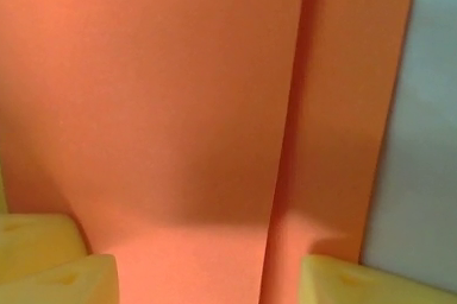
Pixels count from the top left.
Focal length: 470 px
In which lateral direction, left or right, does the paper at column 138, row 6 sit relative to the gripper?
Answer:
left
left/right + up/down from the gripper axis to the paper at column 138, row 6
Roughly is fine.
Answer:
0.01 m to the left / 0.05 m up
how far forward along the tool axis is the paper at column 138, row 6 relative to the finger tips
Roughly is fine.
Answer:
0.01 m
